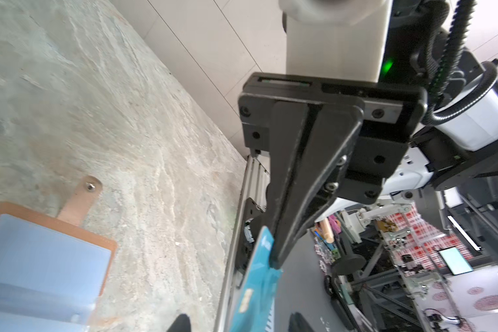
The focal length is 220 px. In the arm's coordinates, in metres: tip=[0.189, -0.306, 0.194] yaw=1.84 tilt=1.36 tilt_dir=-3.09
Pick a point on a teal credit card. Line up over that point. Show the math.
Teal credit card: pixel (248, 324)
Spot straight below the gripper: (236, 326)
Offset right in the picture ≈ -0.001 m
Offset up in the picture ≈ -0.002 m
Picture right, in the arm's axes = (cos(yaw), sin(yaw)) = (cos(1.84), sin(1.84)) = (-0.266, 0.964)
Picture up, in the arm's axes = (-sin(yaw), cos(yaw)) = (-0.964, -0.266)
Move = offset right × picture right + offset up × picture up = -0.001 × (-0.266, 0.964) + (-0.002) × (-0.964, -0.266) = (0.002, 0.000) m
New position = tip + move = (0.189, -0.306) + (0.002, 0.000) = (0.191, -0.306) m
Distance to move = √(0.002² + 0.000²) = 0.002 m
Lined up to begin with (within 0.02 m)? 0.002 < 0.02, so yes
